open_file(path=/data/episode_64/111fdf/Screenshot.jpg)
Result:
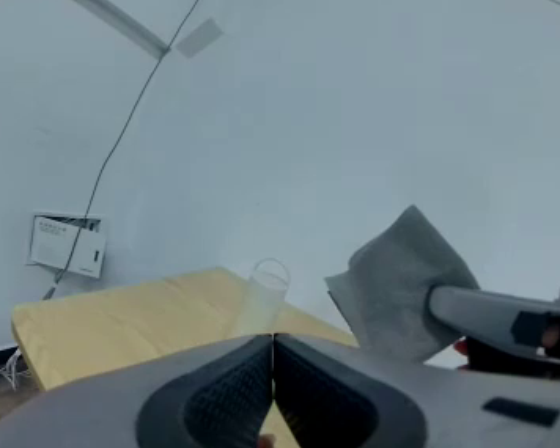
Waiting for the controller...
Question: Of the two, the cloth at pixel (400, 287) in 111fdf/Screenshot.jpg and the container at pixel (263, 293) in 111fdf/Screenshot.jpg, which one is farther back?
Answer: the container

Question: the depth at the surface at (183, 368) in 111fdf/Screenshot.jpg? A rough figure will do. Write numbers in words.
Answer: seven centimetres

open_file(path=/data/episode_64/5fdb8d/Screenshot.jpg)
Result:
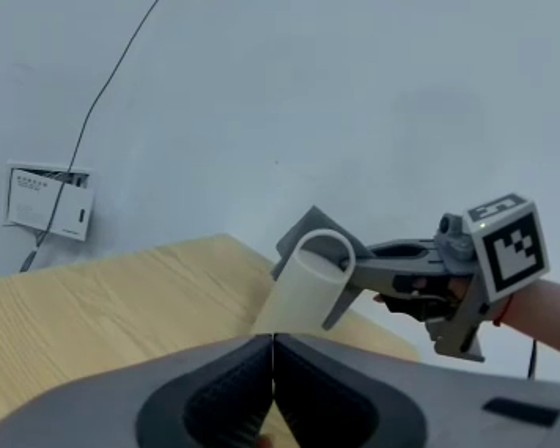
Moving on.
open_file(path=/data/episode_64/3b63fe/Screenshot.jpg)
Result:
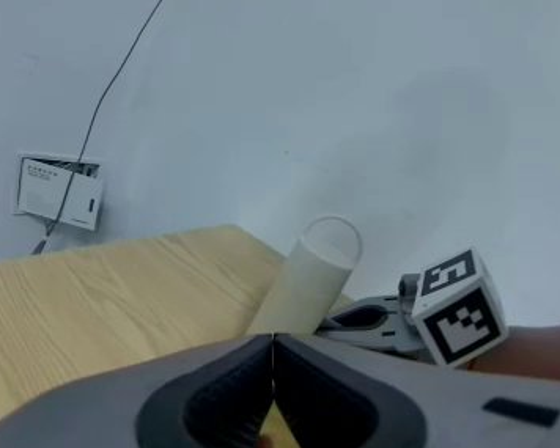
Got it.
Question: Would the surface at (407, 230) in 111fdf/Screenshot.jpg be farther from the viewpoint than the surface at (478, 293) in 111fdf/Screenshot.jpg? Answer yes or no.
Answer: yes

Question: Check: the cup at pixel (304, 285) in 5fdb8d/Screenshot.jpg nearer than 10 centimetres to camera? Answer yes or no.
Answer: no

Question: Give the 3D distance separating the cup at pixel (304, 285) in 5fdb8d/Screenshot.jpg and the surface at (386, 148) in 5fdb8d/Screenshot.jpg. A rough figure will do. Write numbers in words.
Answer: forty-five centimetres

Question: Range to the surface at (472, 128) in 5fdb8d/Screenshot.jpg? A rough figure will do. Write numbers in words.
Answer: forty-four centimetres

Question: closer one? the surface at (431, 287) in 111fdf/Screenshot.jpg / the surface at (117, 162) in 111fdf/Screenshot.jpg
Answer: the surface at (431, 287) in 111fdf/Screenshot.jpg

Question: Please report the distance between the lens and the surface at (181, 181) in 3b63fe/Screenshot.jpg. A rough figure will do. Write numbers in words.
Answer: seventy-six centimetres

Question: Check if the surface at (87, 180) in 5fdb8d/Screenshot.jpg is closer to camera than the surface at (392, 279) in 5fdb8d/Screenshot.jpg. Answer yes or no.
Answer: no

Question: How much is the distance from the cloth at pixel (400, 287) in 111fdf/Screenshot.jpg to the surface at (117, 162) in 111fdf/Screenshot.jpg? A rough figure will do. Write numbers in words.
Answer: one hundred eight centimetres

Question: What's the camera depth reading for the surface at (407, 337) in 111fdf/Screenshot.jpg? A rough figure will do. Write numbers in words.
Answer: fourteen centimetres

